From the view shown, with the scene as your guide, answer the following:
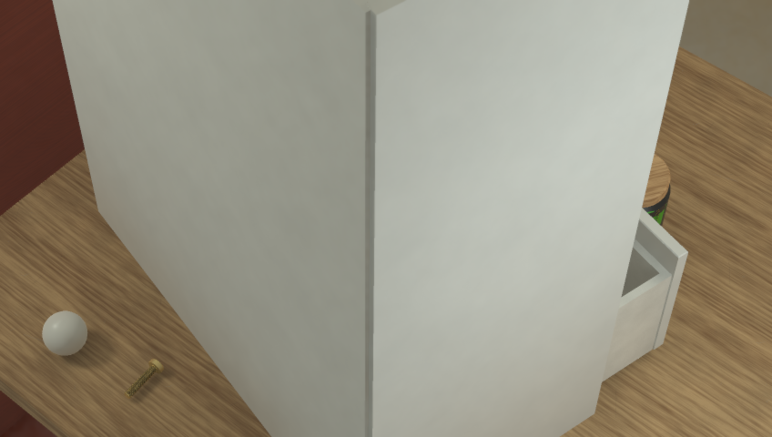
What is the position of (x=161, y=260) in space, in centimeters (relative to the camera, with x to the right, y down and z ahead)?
(-21.5, 4.1, 146.8)

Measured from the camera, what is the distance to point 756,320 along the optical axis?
59.79 inches

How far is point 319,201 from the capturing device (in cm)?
102.8

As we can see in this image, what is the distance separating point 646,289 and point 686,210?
25.2cm

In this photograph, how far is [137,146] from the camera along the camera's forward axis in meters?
1.347

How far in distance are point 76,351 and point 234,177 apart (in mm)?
398

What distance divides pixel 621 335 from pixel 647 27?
18.01 inches

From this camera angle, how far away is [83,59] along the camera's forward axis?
136.5 centimetres

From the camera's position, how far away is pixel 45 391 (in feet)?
4.784

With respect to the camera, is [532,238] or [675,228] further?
[675,228]

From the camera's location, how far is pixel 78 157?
1.640 m

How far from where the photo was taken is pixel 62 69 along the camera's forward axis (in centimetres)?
184.9

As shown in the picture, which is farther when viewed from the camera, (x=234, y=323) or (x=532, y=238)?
(x=234, y=323)

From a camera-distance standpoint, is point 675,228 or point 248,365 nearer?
point 248,365

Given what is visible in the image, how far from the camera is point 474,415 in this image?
127.9cm

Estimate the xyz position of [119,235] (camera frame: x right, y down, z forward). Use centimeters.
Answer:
(-27.3, 1.7, 156.5)

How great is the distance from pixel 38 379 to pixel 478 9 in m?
0.751
